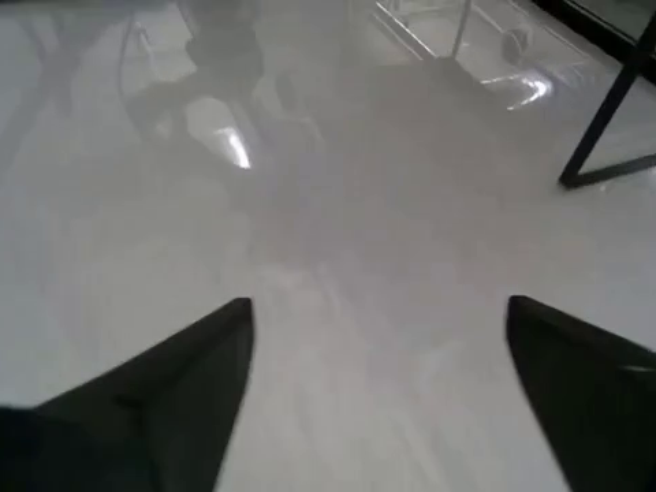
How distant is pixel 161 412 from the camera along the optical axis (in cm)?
6.3

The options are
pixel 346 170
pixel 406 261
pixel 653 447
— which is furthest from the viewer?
pixel 346 170

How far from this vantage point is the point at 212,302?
250 millimetres

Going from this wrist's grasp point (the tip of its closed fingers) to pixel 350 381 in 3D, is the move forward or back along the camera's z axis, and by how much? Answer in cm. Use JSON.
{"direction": "forward", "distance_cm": 11.6}

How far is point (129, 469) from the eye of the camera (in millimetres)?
55

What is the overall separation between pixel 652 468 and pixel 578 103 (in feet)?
1.38

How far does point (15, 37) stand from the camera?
0.42 meters

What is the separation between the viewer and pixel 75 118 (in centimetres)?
34.8

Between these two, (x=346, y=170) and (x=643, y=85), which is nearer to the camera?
(x=346, y=170)

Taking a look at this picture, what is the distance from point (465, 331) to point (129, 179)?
0.794ft

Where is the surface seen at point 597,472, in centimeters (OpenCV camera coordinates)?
(4.6, 3.9, 7.4)

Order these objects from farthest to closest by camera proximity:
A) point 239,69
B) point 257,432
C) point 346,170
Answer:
point 239,69 > point 346,170 > point 257,432

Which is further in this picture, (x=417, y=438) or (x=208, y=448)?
(x=417, y=438)

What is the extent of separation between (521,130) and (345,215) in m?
0.18

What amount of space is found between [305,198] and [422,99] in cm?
16.5

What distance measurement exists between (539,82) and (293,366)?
1.206ft

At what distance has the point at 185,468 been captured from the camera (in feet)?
0.23

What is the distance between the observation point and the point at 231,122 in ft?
1.17

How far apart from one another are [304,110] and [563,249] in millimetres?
227

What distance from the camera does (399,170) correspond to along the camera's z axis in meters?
0.33

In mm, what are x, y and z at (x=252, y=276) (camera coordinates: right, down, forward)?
(-44, 18, 262)

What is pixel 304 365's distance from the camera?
229 millimetres

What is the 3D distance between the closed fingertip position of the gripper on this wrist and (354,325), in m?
0.14

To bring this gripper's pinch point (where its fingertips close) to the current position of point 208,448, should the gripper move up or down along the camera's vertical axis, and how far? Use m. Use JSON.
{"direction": "down", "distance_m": 0.017}

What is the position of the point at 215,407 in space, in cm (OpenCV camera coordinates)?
(-2.0, 2.9, 8.1)

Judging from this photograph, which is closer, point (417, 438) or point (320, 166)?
point (417, 438)

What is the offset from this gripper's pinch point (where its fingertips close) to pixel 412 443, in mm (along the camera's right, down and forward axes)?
(26, 75, 98)
